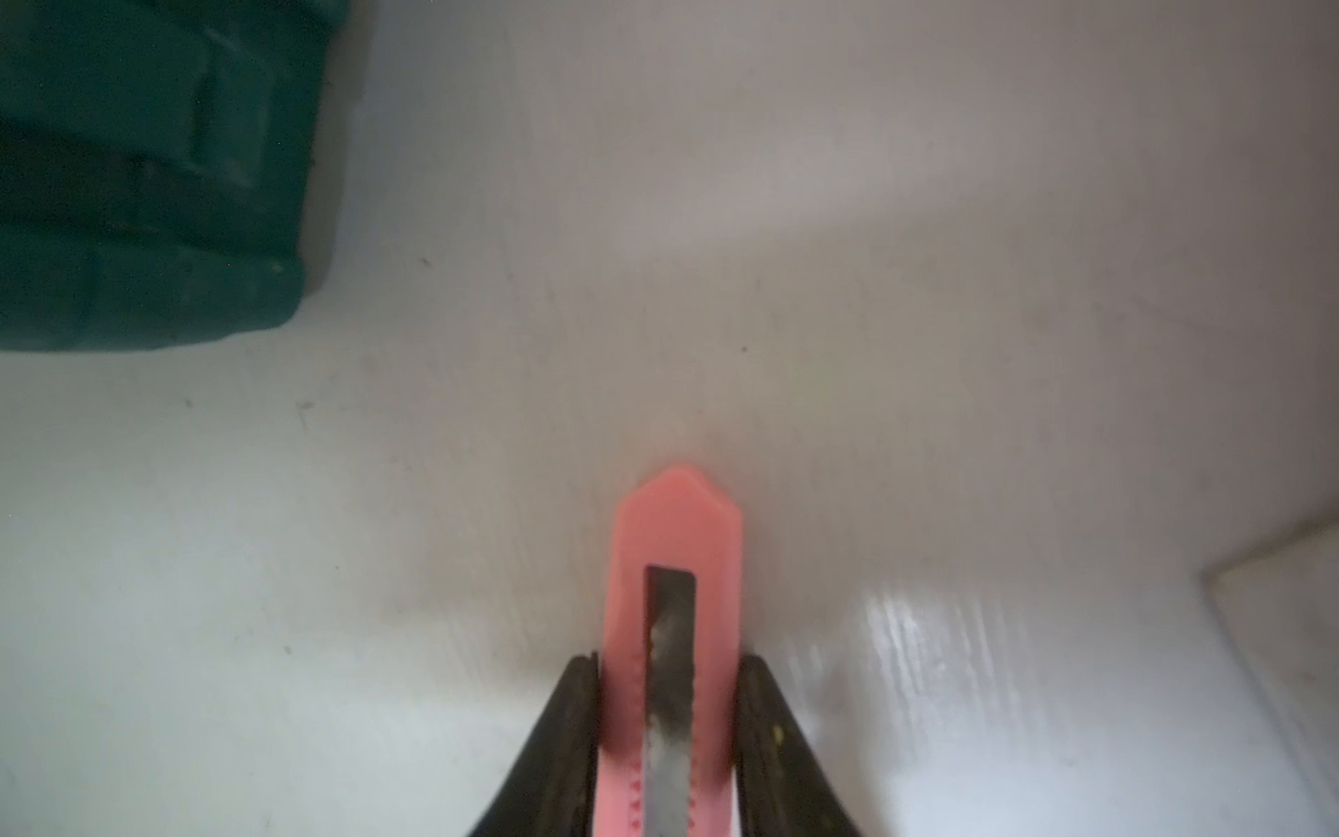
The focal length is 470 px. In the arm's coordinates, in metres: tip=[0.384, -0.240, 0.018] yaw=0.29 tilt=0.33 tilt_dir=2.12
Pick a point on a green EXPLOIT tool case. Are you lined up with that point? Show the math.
Green EXPLOIT tool case: pixel (155, 97)
Going straight down, the gripper lands at: (668, 680)
Error right in the image ≈ -0.060 m
Error up in the image ≈ 0.093 m
Image right, in the arm's axes = (cos(yaw), sin(yaw)) = (cos(0.29), sin(0.29)) = (0.958, 0.286)
Image up, in the arm's axes = (-sin(yaw), cos(yaw)) = (-0.286, 0.958)
Move = error right × image right + error up × image up = -0.060 × (0.958, 0.286) + 0.093 × (-0.286, 0.958) = (-0.084, 0.072) m
New position = tip + move = (0.384, -0.240) + (-0.084, 0.072) = (0.300, -0.168) m
Distance to move = √((-0.084)² + 0.072²) = 0.111 m
Lined up (within 0.02 m)? 0.111 ≥ 0.02, so no
